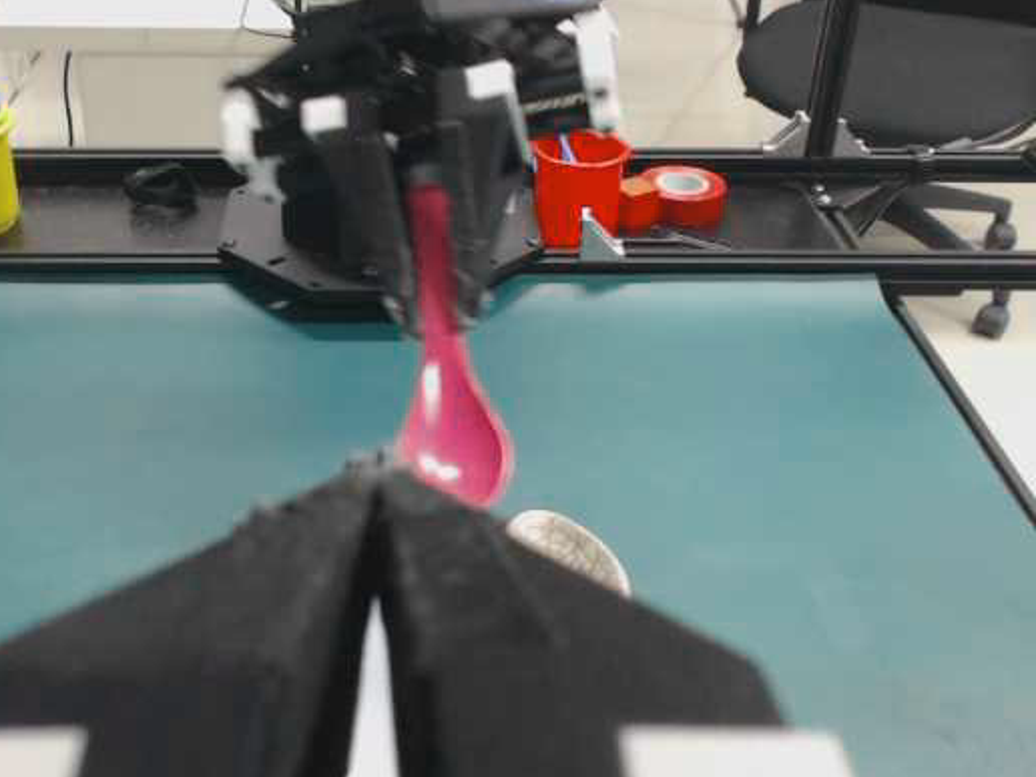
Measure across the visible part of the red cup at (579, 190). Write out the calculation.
Physical size ≈ 5.6 cm
Endpoints: (534, 193), (618, 189)
Size in pixels = sqrt((618 - 534)^2 + (193 - 189)^2) = 84 px
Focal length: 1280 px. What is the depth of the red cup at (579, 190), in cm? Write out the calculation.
Depth = focal length * physical size / size in pixels = 1280 * 5.6 / 84 = 85.3 cm
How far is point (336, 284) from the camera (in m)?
0.778
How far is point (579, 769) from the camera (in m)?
0.058
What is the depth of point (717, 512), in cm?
63.3
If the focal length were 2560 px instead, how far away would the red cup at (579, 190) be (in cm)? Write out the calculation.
Depth = focal length * physical size / size in pixels = 2560 * 5.6 / 84 = 170.7 cm
